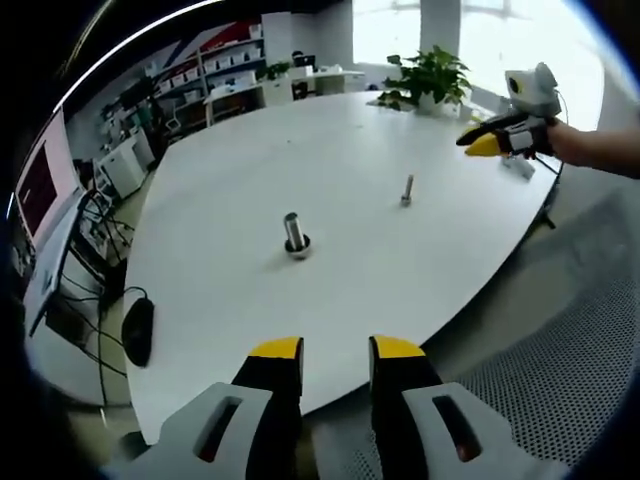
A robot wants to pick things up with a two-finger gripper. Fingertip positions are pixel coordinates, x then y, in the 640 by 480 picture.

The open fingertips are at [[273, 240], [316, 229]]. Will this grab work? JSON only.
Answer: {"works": true}

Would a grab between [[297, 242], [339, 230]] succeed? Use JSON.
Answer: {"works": false, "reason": "finger_hits_object"}

